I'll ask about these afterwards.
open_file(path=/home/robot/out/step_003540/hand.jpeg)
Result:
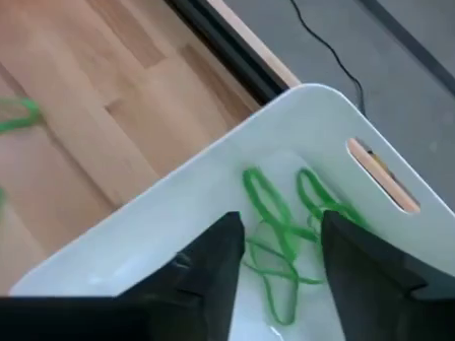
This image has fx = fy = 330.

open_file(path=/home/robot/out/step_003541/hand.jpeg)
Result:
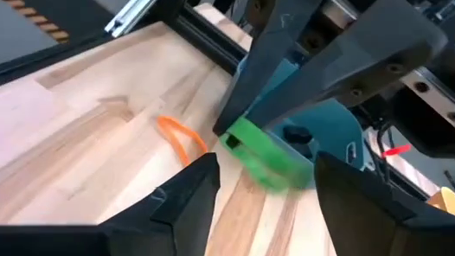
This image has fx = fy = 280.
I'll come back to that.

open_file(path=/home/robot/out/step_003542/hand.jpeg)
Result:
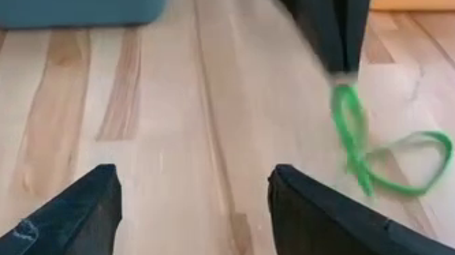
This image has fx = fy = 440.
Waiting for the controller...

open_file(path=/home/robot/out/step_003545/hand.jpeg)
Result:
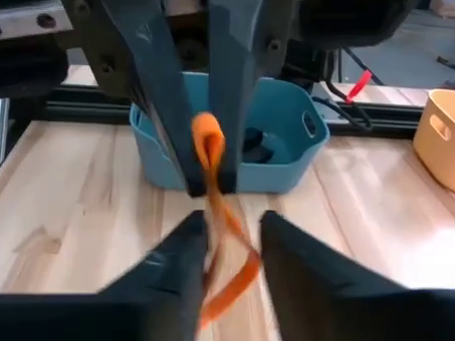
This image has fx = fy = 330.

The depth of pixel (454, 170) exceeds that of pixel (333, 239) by 7 centimetres.
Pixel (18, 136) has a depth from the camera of 40 centimetres.
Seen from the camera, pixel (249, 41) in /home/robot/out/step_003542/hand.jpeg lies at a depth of 41 centimetres.
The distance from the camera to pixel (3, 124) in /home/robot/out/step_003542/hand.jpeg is 32 centimetres.
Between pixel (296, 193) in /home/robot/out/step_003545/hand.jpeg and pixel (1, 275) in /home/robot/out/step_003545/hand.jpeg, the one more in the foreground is pixel (1, 275) in /home/robot/out/step_003545/hand.jpeg.
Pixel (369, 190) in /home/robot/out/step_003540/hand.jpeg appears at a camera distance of 21 centimetres.
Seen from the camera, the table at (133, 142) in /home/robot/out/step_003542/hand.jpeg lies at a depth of 31 centimetres.
